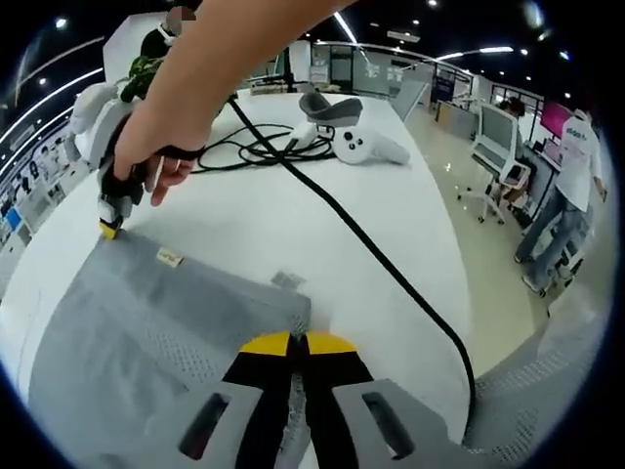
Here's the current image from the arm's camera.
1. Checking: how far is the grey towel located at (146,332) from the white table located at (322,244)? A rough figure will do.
18 cm
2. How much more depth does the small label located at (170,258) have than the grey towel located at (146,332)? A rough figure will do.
6 cm
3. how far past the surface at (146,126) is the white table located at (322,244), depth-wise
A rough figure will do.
10 cm
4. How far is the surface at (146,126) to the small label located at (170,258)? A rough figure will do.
14 cm
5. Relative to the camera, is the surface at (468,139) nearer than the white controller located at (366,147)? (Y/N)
N
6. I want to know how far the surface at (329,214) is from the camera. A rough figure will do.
23 cm
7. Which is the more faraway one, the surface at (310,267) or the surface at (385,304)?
The surface at (310,267)
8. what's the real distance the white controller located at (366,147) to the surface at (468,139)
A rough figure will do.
583 cm
